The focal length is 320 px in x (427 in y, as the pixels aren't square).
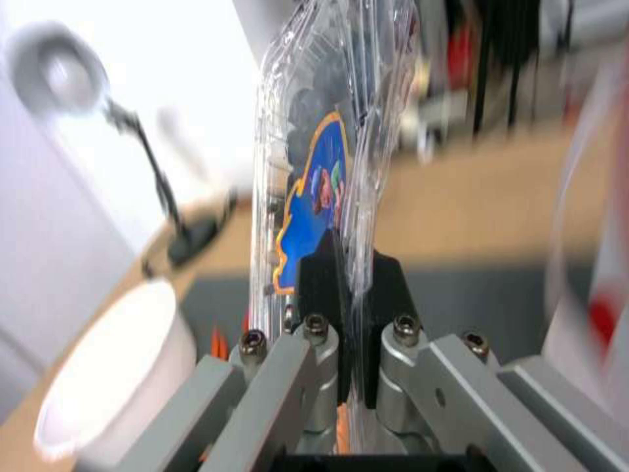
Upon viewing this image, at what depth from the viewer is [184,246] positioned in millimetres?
835

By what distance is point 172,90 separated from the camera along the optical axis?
803mm

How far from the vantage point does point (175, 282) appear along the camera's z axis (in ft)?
2.577

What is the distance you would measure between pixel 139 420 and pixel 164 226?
724 millimetres

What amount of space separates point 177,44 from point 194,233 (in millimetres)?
353

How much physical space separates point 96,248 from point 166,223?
39.9 cm

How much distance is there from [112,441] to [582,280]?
0.607 m

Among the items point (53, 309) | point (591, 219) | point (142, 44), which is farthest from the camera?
point (53, 309)

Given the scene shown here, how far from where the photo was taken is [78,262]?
1178 mm

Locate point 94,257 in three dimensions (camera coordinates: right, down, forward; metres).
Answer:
(-0.856, 0.060, 1.223)

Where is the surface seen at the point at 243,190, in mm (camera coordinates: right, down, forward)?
(-194, -96, 868)

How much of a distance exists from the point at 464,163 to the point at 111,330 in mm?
709

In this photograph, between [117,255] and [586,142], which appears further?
[117,255]

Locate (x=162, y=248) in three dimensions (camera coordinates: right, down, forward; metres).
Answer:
(-0.456, 0.024, 0.951)

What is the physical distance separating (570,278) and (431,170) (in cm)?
31.5

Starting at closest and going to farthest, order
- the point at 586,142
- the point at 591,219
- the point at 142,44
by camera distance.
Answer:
1. the point at 591,219
2. the point at 586,142
3. the point at 142,44

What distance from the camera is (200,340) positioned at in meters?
0.599

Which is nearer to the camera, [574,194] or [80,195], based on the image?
[574,194]

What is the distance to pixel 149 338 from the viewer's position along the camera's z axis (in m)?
0.585

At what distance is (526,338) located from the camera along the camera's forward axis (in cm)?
36.3

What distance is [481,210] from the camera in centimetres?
52.7

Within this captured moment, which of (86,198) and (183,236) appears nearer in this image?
(183,236)

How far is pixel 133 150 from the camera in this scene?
3.220 ft
